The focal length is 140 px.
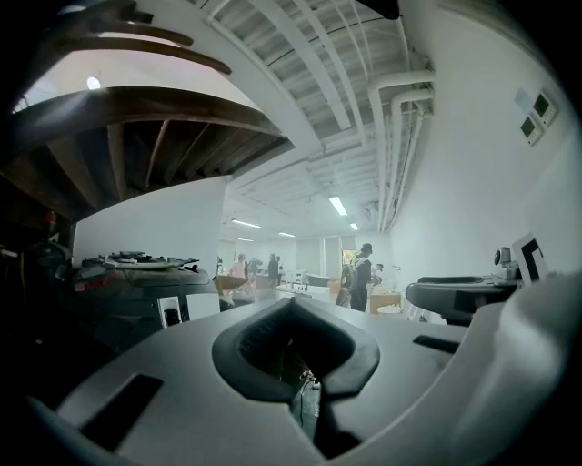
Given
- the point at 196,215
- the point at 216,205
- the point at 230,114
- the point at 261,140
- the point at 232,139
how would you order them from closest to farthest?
1. the point at 230,114
2. the point at 232,139
3. the point at 261,140
4. the point at 196,215
5. the point at 216,205

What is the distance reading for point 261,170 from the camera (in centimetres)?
189.2

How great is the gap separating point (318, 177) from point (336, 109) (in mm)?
1533

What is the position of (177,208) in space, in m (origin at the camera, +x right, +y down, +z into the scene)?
(-1.440, -0.266, 1.496)

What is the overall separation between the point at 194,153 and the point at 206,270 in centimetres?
160.6

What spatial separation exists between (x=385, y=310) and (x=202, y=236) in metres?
3.525

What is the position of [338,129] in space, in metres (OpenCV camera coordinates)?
(0.532, -1.068, 1.241)

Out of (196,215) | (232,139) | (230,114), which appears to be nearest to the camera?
(230,114)

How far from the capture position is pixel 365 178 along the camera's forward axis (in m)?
2.372

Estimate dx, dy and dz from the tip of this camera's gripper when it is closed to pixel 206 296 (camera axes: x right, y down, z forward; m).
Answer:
(-0.408, 0.273, 0.467)

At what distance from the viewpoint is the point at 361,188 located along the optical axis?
9.059 ft

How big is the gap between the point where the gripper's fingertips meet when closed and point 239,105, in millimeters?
1231

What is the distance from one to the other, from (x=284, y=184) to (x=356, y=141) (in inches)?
63.87

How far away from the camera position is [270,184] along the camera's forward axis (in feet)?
8.797

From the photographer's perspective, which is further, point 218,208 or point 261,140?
point 218,208

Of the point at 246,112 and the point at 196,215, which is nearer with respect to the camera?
the point at 246,112

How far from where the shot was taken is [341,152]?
1.382m

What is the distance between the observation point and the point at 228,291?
4.634ft

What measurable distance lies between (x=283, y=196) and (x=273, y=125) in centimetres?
210.8

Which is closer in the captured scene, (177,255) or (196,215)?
(177,255)

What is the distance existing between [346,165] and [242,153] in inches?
62.63

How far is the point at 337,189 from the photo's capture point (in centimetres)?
280.9

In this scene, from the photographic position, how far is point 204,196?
1.824m

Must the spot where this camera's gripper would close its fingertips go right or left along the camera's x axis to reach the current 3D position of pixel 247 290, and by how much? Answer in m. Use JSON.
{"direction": "left", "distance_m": 0.317}

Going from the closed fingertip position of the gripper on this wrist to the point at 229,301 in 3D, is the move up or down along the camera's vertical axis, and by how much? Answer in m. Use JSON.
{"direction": "down", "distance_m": 0.476}

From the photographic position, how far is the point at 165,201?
134.5 cm

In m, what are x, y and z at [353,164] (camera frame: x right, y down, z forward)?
(1.036, -1.051, 1.985)
